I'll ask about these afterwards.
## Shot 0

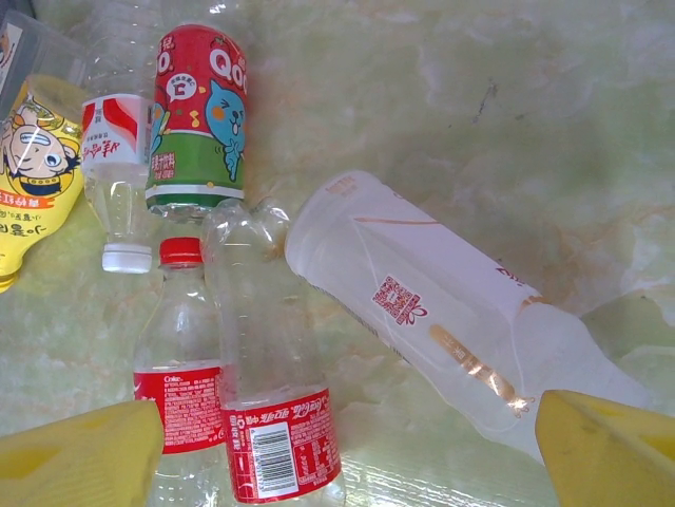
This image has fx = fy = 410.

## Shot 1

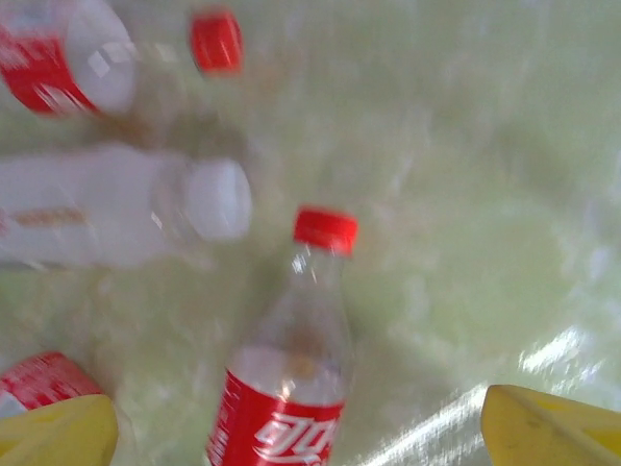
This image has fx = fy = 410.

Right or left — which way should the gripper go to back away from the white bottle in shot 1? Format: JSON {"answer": "right"}
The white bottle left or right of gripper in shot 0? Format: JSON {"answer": "right"}
